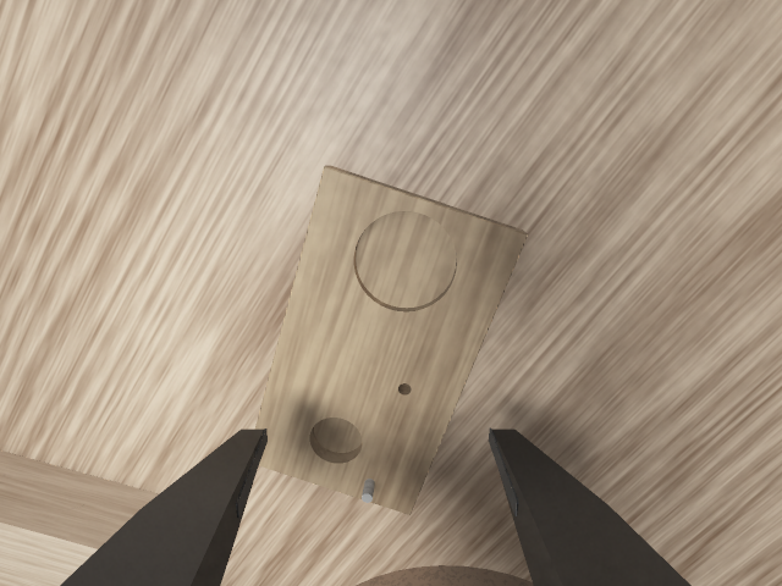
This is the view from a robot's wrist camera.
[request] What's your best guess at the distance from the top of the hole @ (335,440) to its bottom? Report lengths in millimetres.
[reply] about 8mm
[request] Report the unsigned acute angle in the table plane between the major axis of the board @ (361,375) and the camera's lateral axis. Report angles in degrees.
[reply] about 72°
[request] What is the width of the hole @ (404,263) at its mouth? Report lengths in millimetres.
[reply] about 40mm
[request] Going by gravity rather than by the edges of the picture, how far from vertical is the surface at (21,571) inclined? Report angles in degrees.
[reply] about 90°
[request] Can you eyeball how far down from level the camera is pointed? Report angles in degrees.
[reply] about 72°
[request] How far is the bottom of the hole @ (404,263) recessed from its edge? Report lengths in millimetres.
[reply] about 5mm
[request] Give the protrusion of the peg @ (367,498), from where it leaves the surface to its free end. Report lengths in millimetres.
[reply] about 10mm
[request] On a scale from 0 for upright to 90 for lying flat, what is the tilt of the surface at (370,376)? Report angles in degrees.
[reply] about 90°
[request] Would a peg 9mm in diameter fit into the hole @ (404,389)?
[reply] no
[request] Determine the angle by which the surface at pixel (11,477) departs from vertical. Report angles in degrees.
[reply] about 0°
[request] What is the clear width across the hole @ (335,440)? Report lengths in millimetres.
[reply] about 24mm
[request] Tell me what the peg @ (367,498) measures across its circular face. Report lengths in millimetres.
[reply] about 5mm
